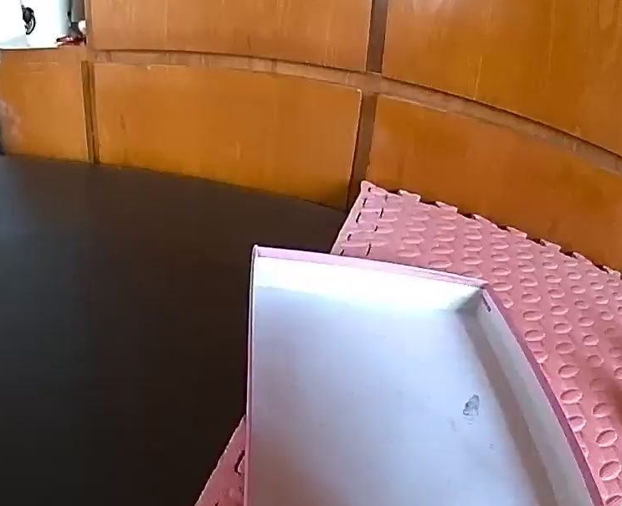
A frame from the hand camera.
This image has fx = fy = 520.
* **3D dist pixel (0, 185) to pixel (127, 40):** 266 mm
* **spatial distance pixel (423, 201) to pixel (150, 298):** 360 mm
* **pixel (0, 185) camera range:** 613 mm
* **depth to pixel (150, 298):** 403 mm
